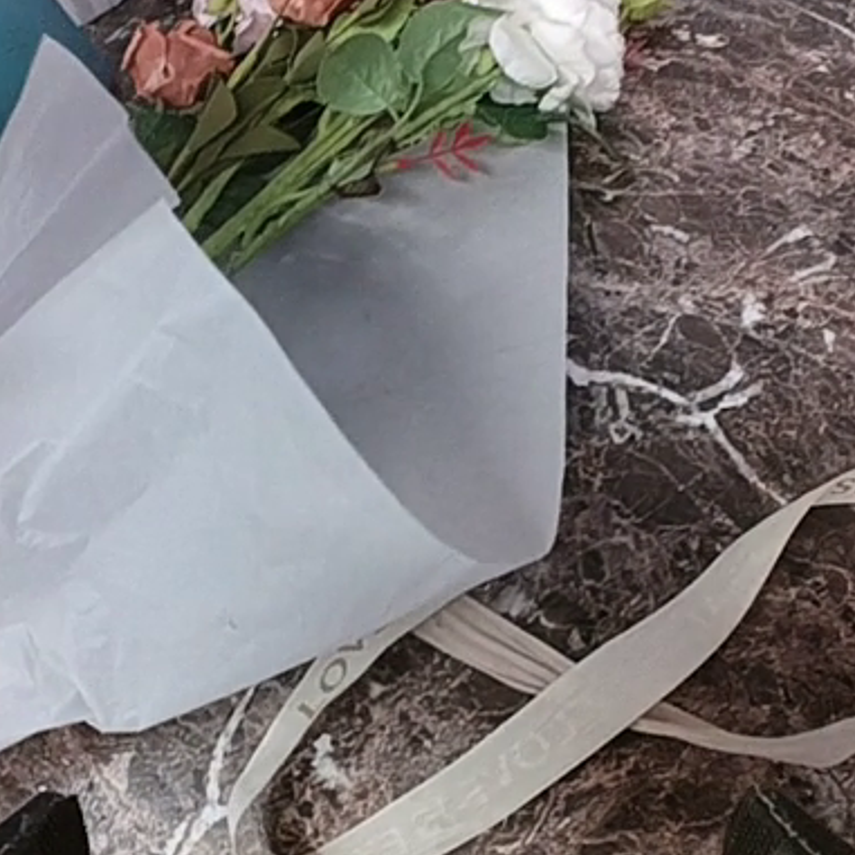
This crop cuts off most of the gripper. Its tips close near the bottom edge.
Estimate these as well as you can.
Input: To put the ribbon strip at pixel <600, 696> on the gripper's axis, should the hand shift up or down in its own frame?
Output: down
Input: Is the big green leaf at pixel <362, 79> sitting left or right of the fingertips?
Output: left
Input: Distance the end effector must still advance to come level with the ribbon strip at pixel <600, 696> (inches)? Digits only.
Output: 4.0
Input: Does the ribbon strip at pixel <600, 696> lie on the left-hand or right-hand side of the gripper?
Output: right
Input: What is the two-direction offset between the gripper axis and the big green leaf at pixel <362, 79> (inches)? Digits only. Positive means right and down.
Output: -0.7, -4.0
